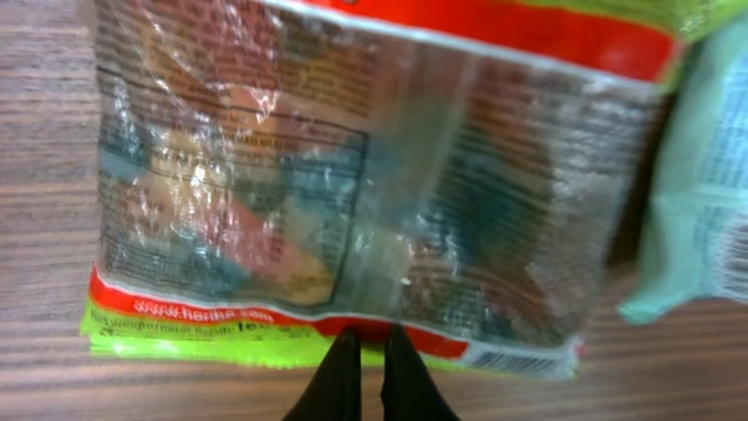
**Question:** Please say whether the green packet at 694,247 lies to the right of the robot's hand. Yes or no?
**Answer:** Yes.

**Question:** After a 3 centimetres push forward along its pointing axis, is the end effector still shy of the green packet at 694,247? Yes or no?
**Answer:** No.

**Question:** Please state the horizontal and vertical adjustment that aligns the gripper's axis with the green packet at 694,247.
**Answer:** 8.5 centimetres to the right / 2.0 centimetres up.

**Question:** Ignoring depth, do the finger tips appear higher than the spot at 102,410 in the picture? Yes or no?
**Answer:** Yes.

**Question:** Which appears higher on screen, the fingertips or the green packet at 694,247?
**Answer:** The green packet at 694,247.

